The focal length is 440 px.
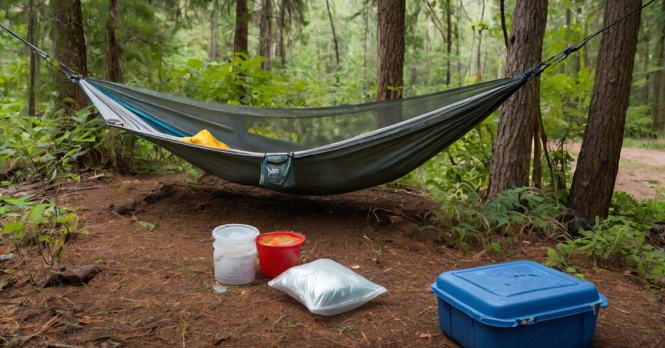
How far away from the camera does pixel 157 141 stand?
238 centimetres

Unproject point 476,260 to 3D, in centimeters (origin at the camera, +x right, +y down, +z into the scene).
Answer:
(69, 41, 209)

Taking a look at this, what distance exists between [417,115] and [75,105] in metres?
2.63

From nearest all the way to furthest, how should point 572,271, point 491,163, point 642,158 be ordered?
point 572,271, point 491,163, point 642,158

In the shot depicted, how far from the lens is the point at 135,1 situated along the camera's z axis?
12.8ft

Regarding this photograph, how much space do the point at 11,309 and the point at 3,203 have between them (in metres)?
1.45

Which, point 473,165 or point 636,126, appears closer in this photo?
point 473,165

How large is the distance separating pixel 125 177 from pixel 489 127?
2692 mm

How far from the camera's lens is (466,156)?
325cm

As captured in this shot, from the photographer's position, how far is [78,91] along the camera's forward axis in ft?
11.0

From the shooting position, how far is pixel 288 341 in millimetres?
1300

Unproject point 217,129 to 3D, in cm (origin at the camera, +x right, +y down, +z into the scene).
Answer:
(-74, -28, 280)

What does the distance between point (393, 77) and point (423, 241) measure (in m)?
1.48

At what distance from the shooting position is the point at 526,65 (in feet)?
8.46

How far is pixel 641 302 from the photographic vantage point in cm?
169

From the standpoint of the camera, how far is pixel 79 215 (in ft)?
7.83

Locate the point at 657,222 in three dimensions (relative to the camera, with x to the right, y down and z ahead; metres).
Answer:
(2.16, 0.32, 2.92)

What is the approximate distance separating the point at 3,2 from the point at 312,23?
11.5 meters

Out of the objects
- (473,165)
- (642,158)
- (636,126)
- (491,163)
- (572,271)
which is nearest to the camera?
(572,271)

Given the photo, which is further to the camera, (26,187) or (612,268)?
(26,187)

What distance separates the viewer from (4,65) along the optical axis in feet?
22.2

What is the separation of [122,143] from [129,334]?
2394 millimetres

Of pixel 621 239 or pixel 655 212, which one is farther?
pixel 655 212
